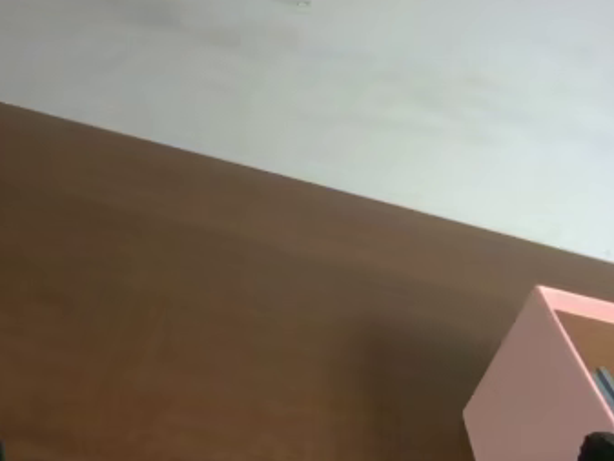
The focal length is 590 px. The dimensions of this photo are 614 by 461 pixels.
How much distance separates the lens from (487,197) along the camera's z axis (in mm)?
636

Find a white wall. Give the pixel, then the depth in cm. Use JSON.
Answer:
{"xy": [445, 55], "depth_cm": 56.7}

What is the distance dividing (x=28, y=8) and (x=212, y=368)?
414 millimetres

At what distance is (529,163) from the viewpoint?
61.5cm

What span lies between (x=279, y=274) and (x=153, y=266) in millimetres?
96

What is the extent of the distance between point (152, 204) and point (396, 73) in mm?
263

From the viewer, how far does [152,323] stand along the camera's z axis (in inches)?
14.66

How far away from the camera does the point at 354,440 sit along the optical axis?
1.088 feet

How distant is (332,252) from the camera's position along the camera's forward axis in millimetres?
513

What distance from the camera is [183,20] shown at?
561 mm

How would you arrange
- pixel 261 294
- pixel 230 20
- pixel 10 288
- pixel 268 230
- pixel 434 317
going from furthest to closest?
pixel 230 20 → pixel 268 230 → pixel 434 317 → pixel 261 294 → pixel 10 288

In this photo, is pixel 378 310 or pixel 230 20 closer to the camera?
pixel 378 310

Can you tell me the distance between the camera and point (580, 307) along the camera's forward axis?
332 mm

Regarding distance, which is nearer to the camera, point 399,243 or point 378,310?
point 378,310

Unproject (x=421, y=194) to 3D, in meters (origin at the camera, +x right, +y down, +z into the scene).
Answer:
(0.122, -0.038, 0.636)

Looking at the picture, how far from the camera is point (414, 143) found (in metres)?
0.61

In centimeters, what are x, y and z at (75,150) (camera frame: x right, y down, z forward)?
(-21.7, -7.5, 55.4)

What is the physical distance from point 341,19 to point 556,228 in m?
0.32
